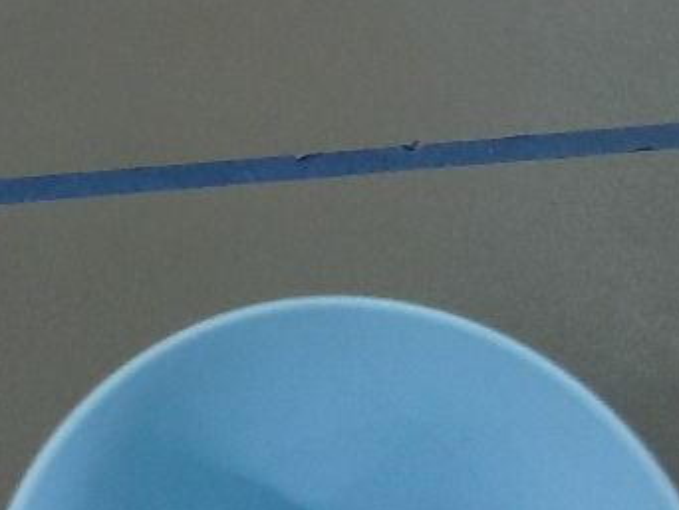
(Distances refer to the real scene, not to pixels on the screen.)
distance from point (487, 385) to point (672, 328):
10.4 centimetres
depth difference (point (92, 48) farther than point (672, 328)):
6.0 centimetres
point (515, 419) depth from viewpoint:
14.2 centimetres
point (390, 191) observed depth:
25.3 centimetres
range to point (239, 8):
30.4 centimetres
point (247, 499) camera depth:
15.7 centimetres
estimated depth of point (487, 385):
14.1 centimetres
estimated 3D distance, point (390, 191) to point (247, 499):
11.7 centimetres
